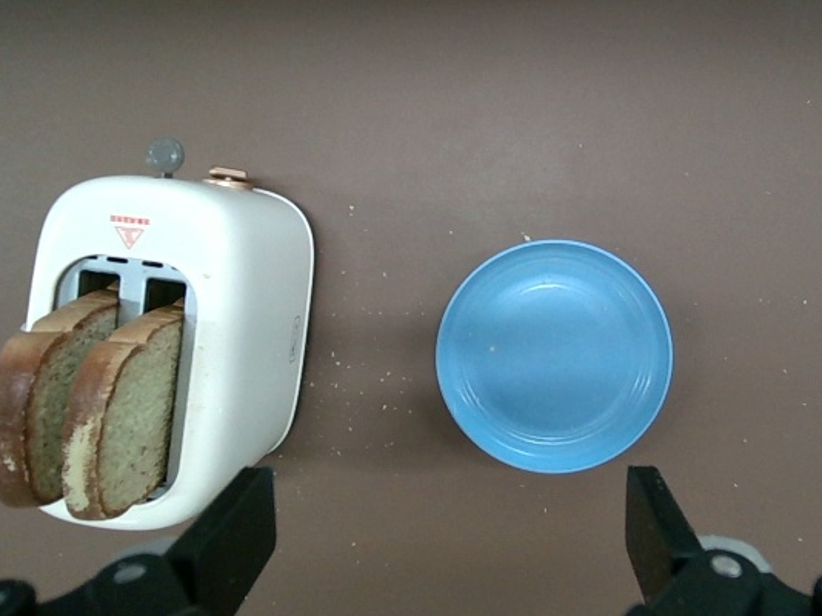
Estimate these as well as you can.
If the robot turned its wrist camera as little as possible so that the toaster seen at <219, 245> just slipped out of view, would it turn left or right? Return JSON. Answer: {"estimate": "right"}
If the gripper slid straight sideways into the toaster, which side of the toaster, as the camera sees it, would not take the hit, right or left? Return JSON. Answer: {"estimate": "left"}
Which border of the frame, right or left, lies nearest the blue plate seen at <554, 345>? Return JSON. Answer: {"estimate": "right"}
